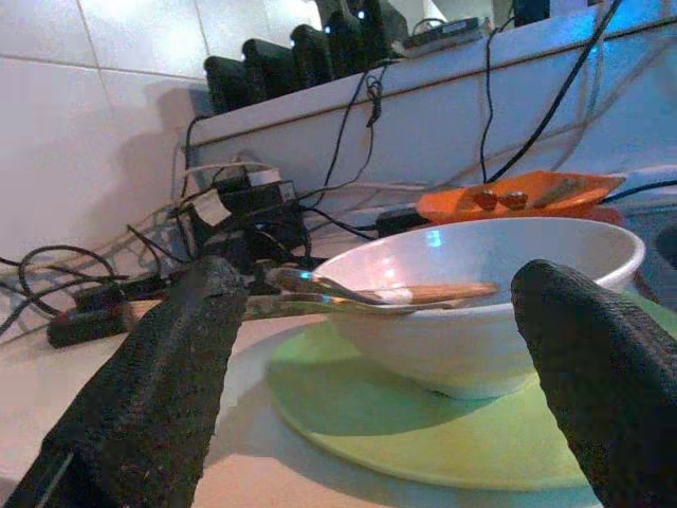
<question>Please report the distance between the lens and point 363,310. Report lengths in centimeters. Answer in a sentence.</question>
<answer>The depth is 16.6 cm.</answer>
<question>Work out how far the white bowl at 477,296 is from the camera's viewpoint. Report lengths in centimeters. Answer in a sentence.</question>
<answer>The depth is 24.8 cm.</answer>
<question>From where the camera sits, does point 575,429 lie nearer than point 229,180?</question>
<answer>Yes</answer>
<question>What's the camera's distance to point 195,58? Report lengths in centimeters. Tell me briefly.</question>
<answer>Close to 82.6 cm.</answer>
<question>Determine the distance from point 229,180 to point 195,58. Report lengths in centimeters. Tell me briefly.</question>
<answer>Roughly 32.9 cm.</answer>
